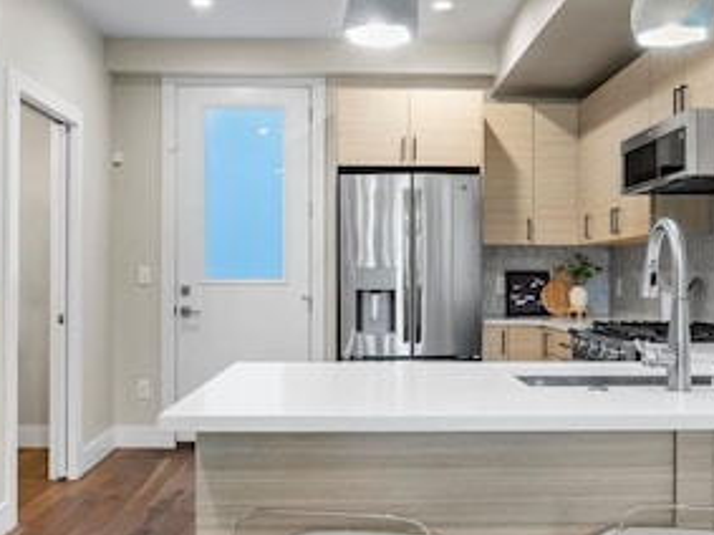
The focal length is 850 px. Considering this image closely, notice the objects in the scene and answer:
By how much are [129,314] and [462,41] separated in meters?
2.79

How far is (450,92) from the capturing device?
16.5ft

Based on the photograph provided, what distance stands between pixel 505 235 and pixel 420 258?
0.61 m

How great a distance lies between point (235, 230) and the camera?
5.62 meters

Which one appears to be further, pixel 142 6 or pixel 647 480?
pixel 142 6

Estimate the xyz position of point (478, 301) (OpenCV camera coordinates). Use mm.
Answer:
(703, 197, 4882)

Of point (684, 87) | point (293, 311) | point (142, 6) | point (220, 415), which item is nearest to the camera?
point (220, 415)

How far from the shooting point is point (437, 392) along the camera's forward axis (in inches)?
71.8

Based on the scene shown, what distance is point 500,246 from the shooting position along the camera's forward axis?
5.30 metres

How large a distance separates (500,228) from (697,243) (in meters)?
1.22

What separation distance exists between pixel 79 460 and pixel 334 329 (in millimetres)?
1707

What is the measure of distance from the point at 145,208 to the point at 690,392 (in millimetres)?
4424

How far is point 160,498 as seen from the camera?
4352mm

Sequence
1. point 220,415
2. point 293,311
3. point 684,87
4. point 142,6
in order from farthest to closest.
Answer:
point 293,311, point 142,6, point 684,87, point 220,415

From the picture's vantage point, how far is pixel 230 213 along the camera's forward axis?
221 inches

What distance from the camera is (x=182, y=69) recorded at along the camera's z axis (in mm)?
5470

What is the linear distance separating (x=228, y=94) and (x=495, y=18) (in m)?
1.83

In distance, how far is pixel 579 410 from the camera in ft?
5.10

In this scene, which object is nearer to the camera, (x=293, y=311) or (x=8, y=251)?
(x=8, y=251)

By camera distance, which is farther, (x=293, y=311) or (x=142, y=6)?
(x=293, y=311)

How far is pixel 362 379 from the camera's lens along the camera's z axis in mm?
2032

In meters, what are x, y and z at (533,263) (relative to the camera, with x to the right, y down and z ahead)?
(1.15, -0.02, 5.47)

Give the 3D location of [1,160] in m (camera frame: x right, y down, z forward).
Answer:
(-1.56, -0.47, 3.73)
